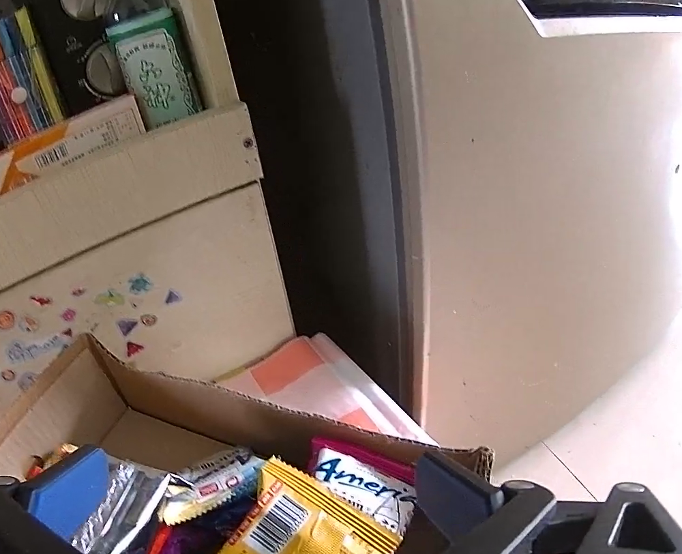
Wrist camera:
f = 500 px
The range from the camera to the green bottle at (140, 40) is 29 cm.
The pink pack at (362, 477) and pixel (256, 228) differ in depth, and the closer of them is the pink pack at (362, 477).
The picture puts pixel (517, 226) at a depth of 35 cm.
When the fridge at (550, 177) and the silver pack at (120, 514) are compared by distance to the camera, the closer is the silver pack.
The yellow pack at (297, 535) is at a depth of 18 cm.
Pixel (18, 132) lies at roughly 31 cm from the camera.
